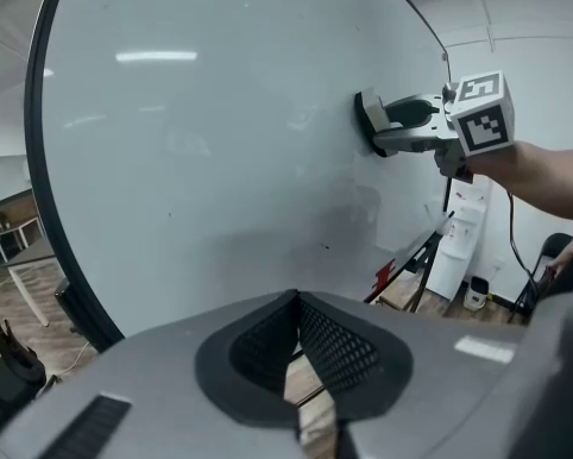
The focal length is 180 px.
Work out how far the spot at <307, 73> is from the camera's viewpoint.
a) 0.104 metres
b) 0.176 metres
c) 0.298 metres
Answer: b
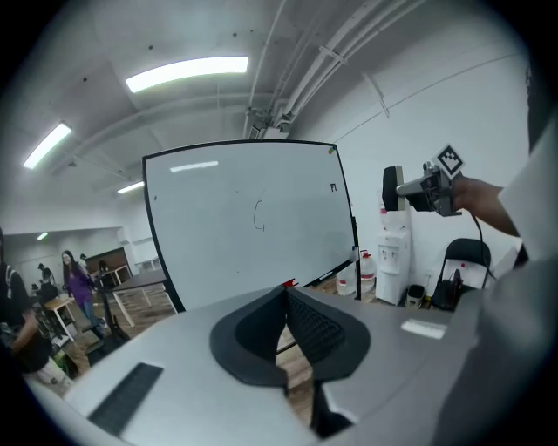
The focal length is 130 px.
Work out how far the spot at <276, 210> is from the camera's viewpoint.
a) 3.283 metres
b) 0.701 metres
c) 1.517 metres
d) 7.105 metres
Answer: b
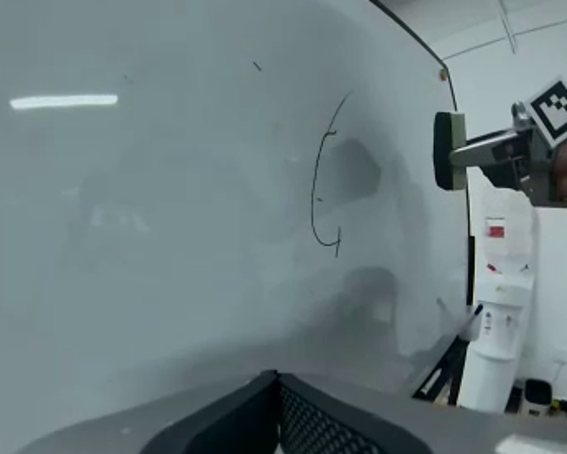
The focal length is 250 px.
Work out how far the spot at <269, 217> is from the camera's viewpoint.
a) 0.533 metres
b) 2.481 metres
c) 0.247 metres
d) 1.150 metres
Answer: c
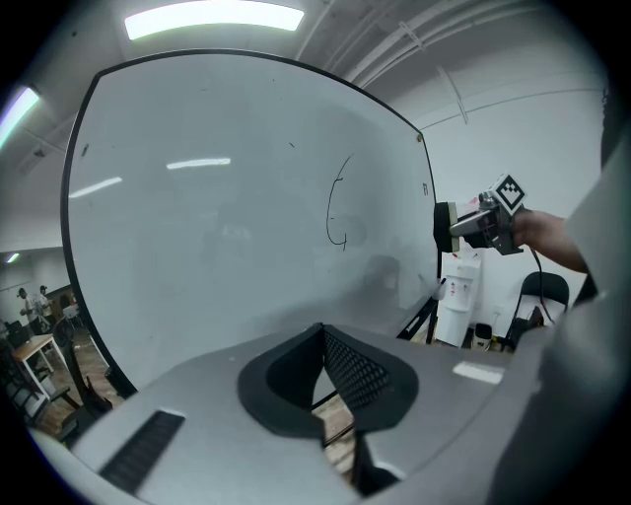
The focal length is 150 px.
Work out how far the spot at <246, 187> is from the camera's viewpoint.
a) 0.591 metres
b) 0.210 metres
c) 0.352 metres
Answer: b
